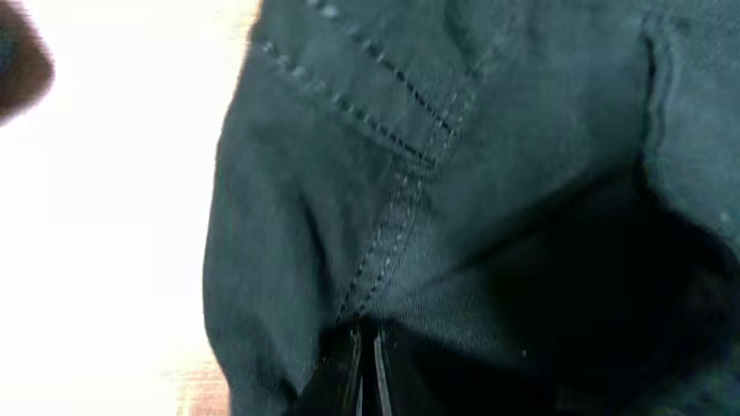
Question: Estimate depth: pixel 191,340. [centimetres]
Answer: 9.8

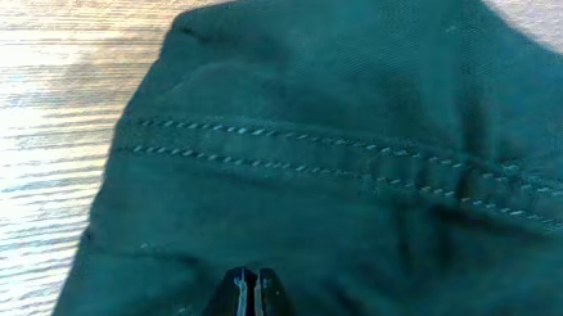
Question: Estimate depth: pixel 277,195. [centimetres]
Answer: 14.6

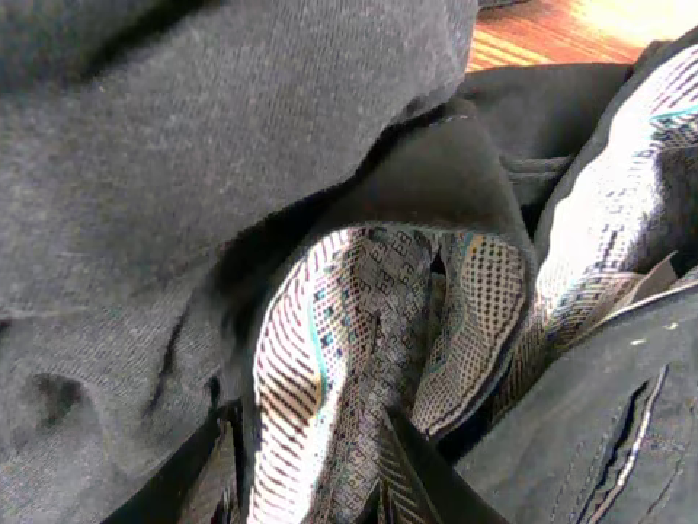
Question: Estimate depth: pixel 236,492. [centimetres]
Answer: 8.7

